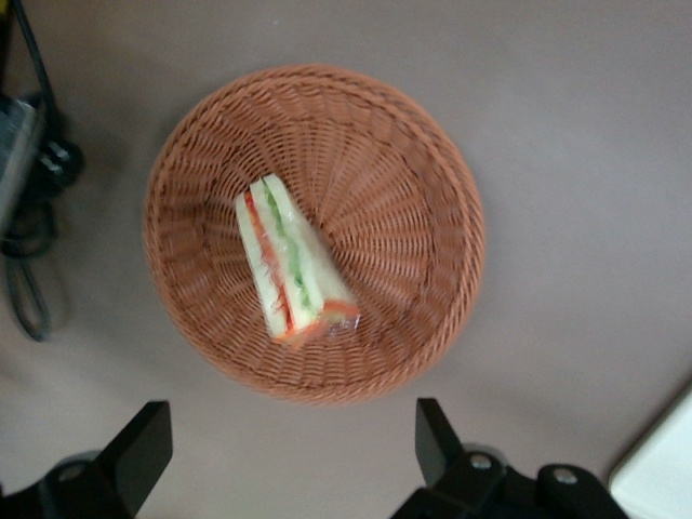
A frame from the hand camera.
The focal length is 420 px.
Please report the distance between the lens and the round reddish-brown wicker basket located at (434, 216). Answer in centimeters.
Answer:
about 37.1 centimeters
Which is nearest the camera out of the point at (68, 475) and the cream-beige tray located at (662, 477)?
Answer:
the point at (68, 475)
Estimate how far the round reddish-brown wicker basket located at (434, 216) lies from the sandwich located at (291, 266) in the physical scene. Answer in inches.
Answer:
about 5.5 inches
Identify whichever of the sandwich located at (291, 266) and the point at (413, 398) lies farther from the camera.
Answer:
the point at (413, 398)
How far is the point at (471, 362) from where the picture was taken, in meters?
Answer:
about 0.423 meters
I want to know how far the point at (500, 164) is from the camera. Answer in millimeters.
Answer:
about 367 millimeters
